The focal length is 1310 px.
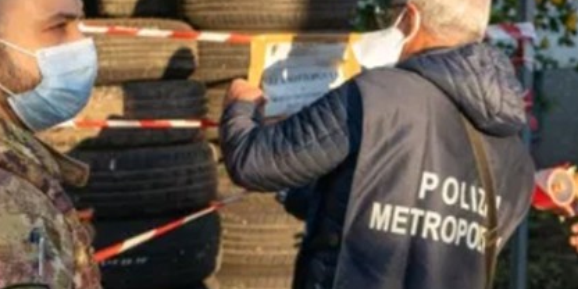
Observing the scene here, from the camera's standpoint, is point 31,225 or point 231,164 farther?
point 231,164

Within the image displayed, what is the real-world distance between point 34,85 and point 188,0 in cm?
370

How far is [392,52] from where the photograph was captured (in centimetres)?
323

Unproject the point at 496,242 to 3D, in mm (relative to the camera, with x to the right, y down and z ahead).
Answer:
(513, 242, 3239)

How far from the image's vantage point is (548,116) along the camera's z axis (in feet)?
53.6

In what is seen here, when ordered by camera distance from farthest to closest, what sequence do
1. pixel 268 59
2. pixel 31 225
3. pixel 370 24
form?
pixel 370 24 → pixel 268 59 → pixel 31 225

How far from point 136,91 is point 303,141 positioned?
2.41 meters

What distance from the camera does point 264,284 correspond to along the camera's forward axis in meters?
5.70

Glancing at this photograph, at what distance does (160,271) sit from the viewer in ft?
17.1

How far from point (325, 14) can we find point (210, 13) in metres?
0.52

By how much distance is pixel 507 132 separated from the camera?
10.4 ft

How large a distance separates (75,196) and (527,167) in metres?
2.31

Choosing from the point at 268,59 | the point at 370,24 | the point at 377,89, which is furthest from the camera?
the point at 370,24

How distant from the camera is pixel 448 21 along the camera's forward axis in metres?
3.11

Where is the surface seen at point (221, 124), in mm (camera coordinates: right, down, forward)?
(-167, -50, 3266)

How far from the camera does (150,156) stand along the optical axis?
206 inches

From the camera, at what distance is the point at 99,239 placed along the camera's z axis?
5131 millimetres

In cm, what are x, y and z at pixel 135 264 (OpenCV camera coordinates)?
(-60, 47, 516)

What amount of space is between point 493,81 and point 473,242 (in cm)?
39

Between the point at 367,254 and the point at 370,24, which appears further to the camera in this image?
the point at 370,24

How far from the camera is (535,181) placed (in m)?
3.69

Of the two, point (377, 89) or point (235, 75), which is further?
point (235, 75)

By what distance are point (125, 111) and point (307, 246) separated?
228 centimetres
